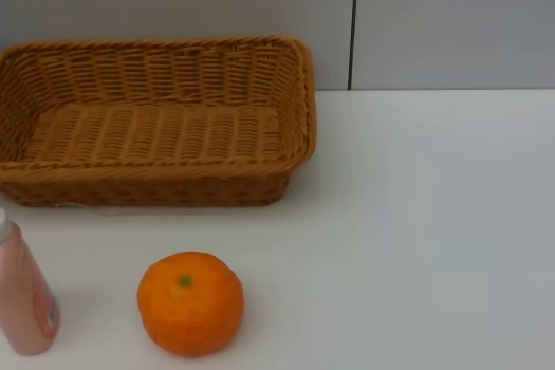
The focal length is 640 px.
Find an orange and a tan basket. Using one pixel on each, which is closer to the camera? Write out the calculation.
Orange: at (189, 295), depth: about 41.5 cm
Tan basket: at (187, 122), depth: about 61.2 cm
Compare the depths: 41.5 < 61.2
Answer: orange
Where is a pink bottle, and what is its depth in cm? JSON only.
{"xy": [1, 264], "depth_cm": 39.0}
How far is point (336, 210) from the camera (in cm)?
54.0
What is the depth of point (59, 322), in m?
0.46
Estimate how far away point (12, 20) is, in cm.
61.4
